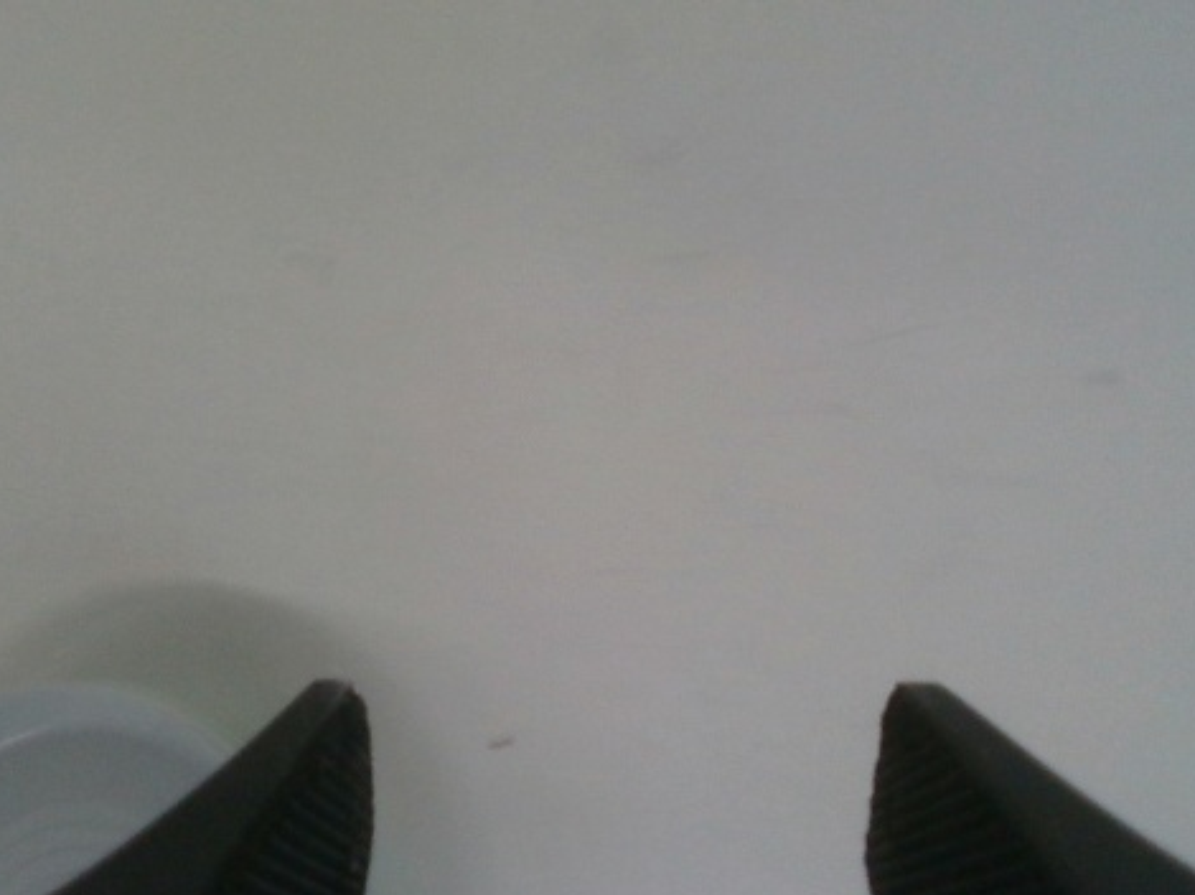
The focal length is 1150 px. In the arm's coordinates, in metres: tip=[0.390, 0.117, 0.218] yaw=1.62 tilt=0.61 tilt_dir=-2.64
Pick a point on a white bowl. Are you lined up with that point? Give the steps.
White bowl: pixel (41, 771)
Going straight down, the gripper lands at: (807, 706)
Error right in the picture ~ -0.239 m
Error up in the picture ~ -0.023 m
Picture right, in the arm's axes = (cos(yaw), sin(yaw)) = (cos(1.62), sin(1.62)) = (-0.049, 0.999)
Picture up, in the arm's axes = (-sin(yaw), cos(yaw)) = (-0.999, -0.049)
Move = error right * picture right + error up * picture up = -0.239 * (-0.049, 0.999) + (-0.023) * (-0.999, -0.049) = (0.035, -0.238) m
Goal = tip + move = (0.390, 0.117) + (0.035, -0.238) = (0.425, -0.121) m
Distance to move = sqrt(0.035**2 + (-0.238)**2) = 0.241 m
Lined up (within 0.02 m)? 0.241 >= 0.02, so no
